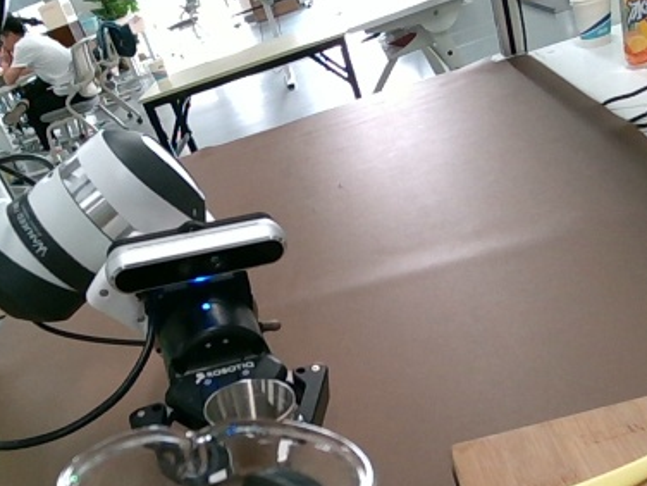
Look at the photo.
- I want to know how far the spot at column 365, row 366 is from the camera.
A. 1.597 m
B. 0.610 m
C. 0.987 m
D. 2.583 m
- B
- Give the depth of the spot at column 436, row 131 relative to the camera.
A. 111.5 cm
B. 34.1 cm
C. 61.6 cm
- A
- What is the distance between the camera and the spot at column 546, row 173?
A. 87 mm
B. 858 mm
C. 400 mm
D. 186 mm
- B
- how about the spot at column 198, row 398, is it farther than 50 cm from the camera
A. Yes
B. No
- B
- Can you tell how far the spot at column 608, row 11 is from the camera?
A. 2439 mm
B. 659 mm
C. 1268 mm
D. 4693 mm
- C
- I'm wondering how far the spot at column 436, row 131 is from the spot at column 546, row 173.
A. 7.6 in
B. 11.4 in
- B
